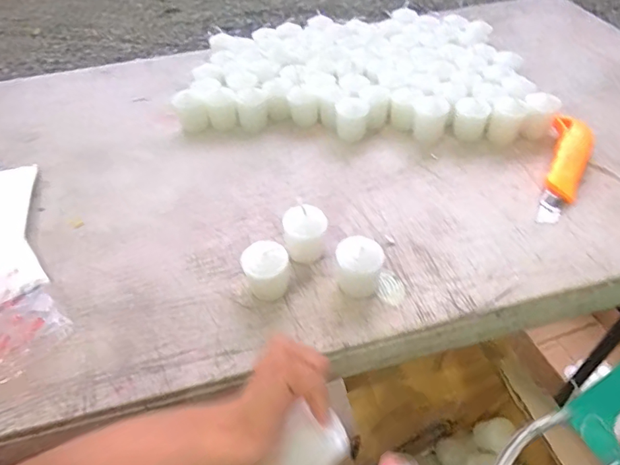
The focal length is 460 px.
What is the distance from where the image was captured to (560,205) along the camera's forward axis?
1.516 ft

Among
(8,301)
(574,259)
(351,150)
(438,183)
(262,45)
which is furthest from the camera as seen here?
(262,45)

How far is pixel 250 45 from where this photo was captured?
64.3cm

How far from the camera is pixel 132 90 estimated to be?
65.9 cm

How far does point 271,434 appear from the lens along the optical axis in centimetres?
23.2

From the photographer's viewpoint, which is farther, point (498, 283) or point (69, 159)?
point (69, 159)

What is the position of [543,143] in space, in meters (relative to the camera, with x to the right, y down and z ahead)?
(0.272, -0.103, 0.532)

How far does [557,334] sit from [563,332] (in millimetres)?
17

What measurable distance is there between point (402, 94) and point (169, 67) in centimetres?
36.3

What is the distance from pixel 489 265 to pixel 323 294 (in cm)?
15.3

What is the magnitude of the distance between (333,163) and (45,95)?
1.414ft

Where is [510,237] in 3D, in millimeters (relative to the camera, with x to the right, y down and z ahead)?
(191, 5, 434)

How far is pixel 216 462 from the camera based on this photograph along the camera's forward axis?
8.73 inches

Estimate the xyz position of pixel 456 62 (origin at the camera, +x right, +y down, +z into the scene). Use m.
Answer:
(0.192, -0.223, 0.598)

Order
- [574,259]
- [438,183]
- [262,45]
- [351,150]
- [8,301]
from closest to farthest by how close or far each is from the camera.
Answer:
[8,301] < [574,259] < [438,183] < [351,150] < [262,45]

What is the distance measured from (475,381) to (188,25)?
263.4cm

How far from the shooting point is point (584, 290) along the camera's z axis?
401 millimetres

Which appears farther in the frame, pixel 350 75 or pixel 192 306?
pixel 350 75

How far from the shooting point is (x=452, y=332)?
386 millimetres

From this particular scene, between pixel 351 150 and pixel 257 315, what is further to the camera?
pixel 351 150

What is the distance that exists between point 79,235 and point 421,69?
45.0 centimetres

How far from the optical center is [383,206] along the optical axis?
1.546 ft

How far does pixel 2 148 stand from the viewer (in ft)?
1.878
